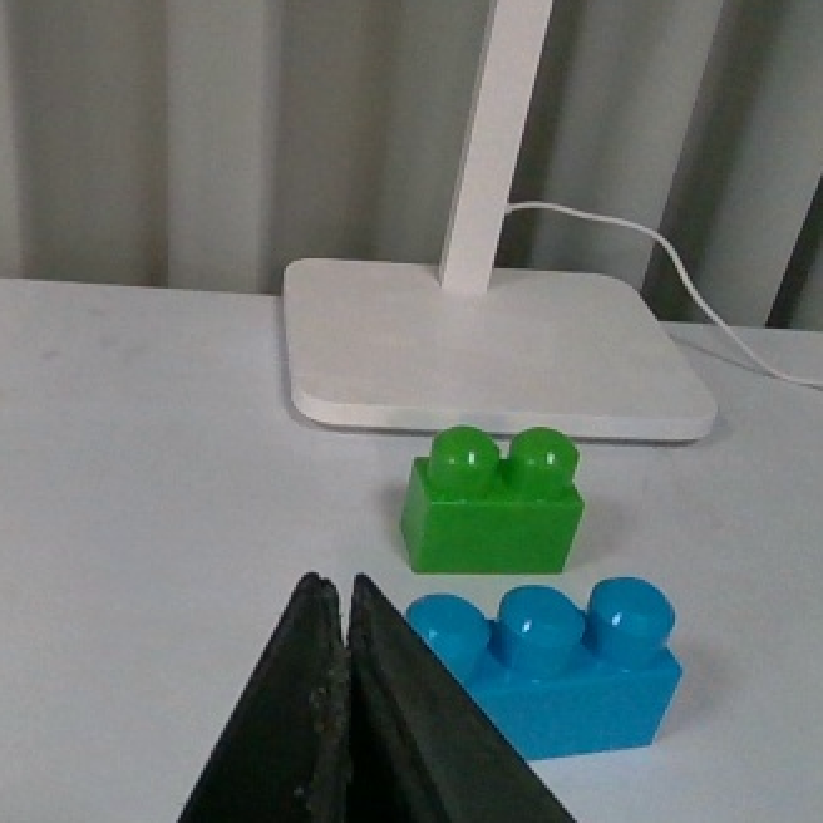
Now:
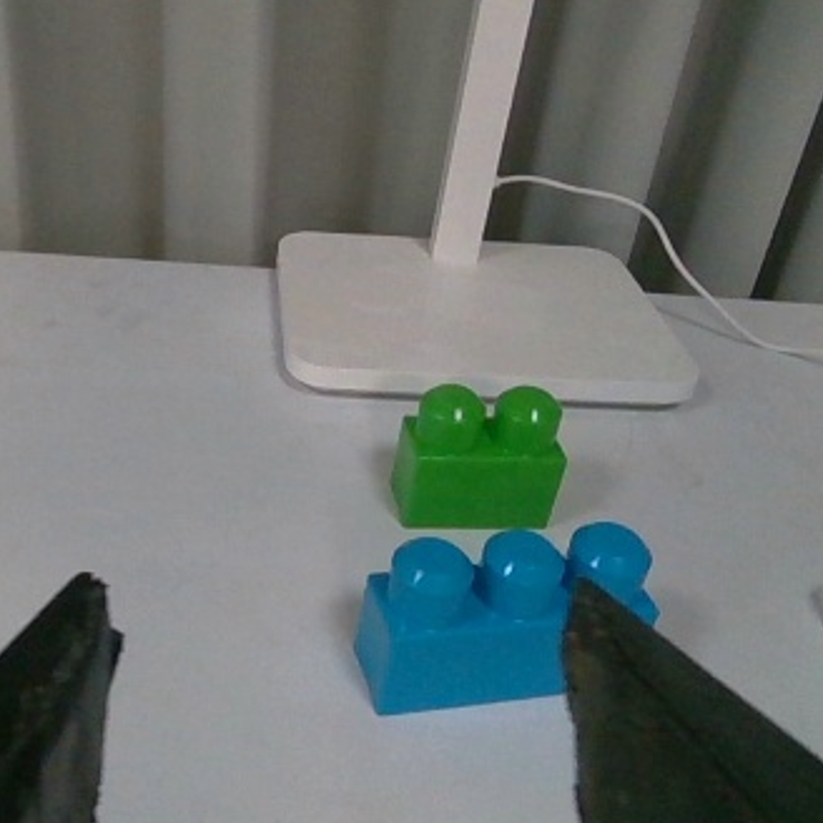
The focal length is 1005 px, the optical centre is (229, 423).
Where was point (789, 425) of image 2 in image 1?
[810, 461]
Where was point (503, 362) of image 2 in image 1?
[514, 396]
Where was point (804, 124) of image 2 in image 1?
[822, 149]
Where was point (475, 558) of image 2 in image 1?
[491, 614]
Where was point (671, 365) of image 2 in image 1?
[688, 398]
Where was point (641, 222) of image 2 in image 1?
[654, 248]
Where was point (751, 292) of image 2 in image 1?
[768, 318]
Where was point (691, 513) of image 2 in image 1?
[711, 556]
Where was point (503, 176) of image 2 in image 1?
[514, 203]
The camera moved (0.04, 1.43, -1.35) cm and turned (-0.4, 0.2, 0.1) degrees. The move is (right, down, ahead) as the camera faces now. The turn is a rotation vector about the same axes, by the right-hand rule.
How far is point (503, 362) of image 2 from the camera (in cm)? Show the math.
Match in image 1: (514, 396)
Lens distortion: small
Without the rotation = (514, 396) rotated by (0.4, -0.2, -0.1) degrees = (510, 389)
Parallax in y = 389 − 362 = 27 px
Pixels from centre = 389 − 423 = -34 px
Depth = (focal length × move down − pixels from centre × move ahead) / parallax = (1005 × 1.43 − (-34) × (-1.35)) / 27 = (1437.15 − 45.9) / 27 = 1391.25 / 27 = 51.5 cm
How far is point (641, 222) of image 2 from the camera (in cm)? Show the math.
Match in image 1: (654, 248)
Lens distortion: small
Without the rotation = (654, 248) rotated by (0.4, -0.2, -0.1) degrees = (650, 240)
Parallax in y = 240 − 222 = 18 px
Pixels from centre = 240 − 423 = -183 px
Depth = (focal length × move down − pixels from centre × move ahead) / parallax = (1005 × 1.43 − (-183) × (-1.35)) / 18 = (1437.15 − 247.05) / 18 = 1190.1 / 18 = 66.1 cm
